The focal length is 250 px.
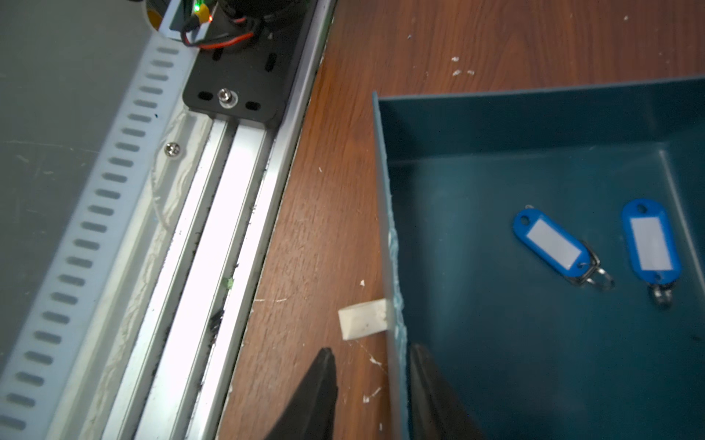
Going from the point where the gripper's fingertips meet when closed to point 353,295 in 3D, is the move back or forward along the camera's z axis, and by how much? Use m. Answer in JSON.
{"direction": "forward", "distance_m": 0.065}

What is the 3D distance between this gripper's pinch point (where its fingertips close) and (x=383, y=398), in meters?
0.072

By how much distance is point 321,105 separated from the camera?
0.190 meters

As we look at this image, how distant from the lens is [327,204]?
17.4 cm

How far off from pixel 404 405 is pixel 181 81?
24.1 cm

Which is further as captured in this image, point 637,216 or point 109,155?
point 109,155

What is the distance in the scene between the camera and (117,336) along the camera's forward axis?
0.153m

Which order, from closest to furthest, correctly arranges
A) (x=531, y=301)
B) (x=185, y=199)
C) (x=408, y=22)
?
1. (x=531, y=301)
2. (x=185, y=199)
3. (x=408, y=22)

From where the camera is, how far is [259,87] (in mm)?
179

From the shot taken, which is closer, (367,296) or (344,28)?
(367,296)

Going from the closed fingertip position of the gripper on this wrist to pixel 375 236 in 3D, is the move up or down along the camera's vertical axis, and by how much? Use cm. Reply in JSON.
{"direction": "up", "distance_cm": 4.0}

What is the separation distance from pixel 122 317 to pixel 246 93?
160 mm

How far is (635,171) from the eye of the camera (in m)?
0.159

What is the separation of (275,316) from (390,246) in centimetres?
9.9

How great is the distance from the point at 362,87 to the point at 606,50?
18.9cm

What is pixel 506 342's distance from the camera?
14.0cm

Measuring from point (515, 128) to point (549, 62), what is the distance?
0.091 metres

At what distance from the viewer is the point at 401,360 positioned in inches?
3.30

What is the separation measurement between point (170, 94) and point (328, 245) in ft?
0.535

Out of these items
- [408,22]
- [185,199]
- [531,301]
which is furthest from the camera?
[408,22]

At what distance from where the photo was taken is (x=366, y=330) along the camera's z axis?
153 mm

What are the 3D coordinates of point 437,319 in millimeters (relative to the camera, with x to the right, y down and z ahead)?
(47, 54, 145)

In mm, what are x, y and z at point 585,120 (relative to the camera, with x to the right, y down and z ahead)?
(133, -54, 143)

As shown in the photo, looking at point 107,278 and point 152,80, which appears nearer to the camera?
point 107,278

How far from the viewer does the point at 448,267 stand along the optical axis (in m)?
0.151

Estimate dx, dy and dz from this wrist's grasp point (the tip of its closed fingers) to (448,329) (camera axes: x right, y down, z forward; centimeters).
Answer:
(5.3, 0.9, 4.9)

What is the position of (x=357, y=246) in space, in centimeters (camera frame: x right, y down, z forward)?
(0.1, 1.7, 16.8)
